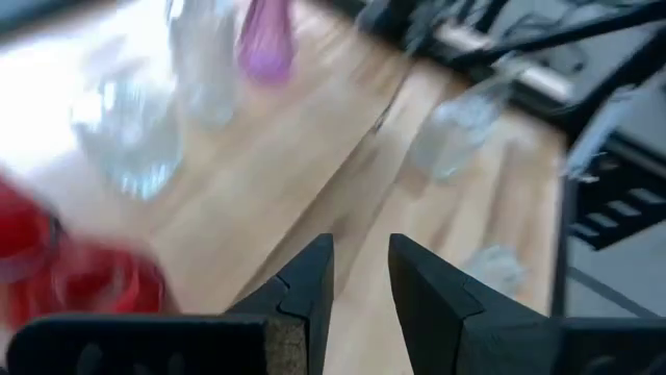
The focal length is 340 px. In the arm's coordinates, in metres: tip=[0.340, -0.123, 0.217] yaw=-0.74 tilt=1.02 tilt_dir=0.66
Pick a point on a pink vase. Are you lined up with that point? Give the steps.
Pink vase: pixel (266, 52)
Spot straight below the gripper: (279, 368)
Gap right in the picture ≈ -0.056 m
Gap up in the picture ≈ 0.310 m
Picture right, in the arm's axes = (cos(yaw), sin(yaw)) = (cos(-0.74), sin(-0.74)) = (0.738, -0.674)
Picture up, in the arm's axes = (-sin(yaw), cos(yaw)) = (0.674, 0.738)
Move = gap right × picture right + gap up × picture up = -0.056 × (0.738, -0.674) + 0.310 × (0.674, 0.738) = (0.168, 0.267) m
Target = tip + move = (0.340, -0.123) + (0.168, 0.267) = (0.508, 0.144) m
Length of the move = √(0.168² + 0.267²) = 0.315 m
Lined up (within 0.02 m)? 0.315 ≥ 0.02, so no
